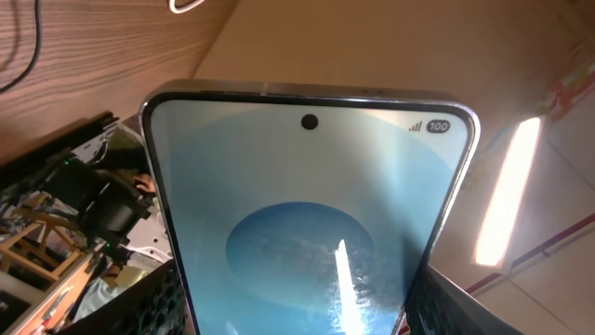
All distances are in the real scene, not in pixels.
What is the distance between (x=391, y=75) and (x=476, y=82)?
0.226m

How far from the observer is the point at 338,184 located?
0.070 meters

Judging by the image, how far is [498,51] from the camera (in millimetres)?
764

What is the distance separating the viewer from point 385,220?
7.5 cm

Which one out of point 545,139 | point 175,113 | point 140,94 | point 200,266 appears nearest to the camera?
point 175,113

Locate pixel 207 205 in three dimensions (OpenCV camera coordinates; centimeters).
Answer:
(-2.2, 0.9, 7.5)

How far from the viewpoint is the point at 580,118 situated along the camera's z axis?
242.6 cm

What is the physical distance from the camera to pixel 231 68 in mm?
861

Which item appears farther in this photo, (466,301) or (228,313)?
(228,313)

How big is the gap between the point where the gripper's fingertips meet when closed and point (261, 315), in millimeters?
17

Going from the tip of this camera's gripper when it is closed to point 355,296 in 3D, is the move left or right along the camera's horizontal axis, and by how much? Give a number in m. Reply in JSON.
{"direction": "right", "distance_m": 0.018}

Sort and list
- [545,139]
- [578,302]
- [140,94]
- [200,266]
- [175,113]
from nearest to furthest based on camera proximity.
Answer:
1. [175,113]
2. [200,266]
3. [140,94]
4. [578,302]
5. [545,139]

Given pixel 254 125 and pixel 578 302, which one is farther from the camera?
pixel 578 302

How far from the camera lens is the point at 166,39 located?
21.36 inches

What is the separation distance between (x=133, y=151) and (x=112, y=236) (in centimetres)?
144.2

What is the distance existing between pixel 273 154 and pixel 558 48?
3.270ft

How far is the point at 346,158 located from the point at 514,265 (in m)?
2.911

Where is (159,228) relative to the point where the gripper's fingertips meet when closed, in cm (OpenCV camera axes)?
(-20.4, 5.5, 34.9)

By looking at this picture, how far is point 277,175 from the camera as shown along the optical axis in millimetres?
70

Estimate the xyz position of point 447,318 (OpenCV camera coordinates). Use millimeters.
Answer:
(34, 34, 67)

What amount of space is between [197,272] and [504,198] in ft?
8.327

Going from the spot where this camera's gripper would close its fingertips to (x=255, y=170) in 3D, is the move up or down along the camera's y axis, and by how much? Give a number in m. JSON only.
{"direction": "up", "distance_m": 0.033}

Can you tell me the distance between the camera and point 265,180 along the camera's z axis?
0.232 ft

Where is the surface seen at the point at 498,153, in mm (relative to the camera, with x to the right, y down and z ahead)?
(1674, -128, 2495)

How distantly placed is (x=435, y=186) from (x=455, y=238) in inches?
121.28

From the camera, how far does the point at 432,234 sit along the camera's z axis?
0.253ft
